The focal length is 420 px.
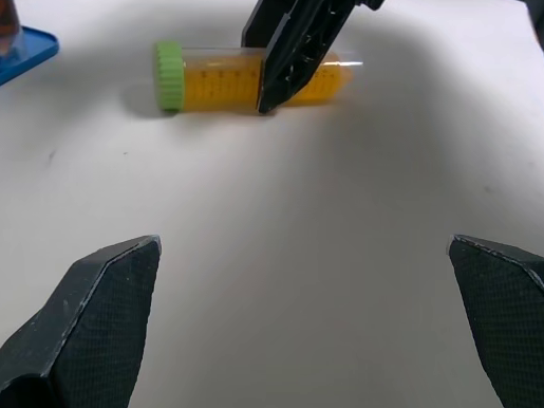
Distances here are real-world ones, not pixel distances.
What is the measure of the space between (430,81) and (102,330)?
0.927 ft

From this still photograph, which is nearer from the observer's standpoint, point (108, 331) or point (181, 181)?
point (108, 331)

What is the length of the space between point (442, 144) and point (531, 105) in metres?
0.108

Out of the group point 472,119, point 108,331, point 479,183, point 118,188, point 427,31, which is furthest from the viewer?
point 427,31

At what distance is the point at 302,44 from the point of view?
195mm

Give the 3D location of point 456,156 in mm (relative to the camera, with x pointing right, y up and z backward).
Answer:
(98, 25, -224)

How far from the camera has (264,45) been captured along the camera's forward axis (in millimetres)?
245

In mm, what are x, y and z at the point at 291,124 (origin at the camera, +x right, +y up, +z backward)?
(10, 42, -224)

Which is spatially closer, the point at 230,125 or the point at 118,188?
the point at 118,188

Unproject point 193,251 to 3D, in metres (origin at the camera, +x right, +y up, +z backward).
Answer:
(-0.028, -0.017, -0.151)

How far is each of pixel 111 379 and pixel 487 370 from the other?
0.074 meters

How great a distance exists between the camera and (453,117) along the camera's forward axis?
256mm

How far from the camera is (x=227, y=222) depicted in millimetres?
164

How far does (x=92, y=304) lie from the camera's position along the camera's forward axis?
65mm

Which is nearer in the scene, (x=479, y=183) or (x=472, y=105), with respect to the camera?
(x=479, y=183)

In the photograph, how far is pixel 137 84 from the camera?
0.776 feet

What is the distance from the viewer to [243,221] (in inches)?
6.52

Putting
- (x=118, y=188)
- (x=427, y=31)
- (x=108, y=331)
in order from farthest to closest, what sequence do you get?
1. (x=427, y=31)
2. (x=118, y=188)
3. (x=108, y=331)

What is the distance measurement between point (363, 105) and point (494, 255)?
18.1 cm

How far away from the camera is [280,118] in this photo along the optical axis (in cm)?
22.6

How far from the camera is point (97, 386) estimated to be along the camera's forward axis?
2.56 inches

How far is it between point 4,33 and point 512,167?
279 millimetres

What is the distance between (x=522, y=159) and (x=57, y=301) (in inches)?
9.64
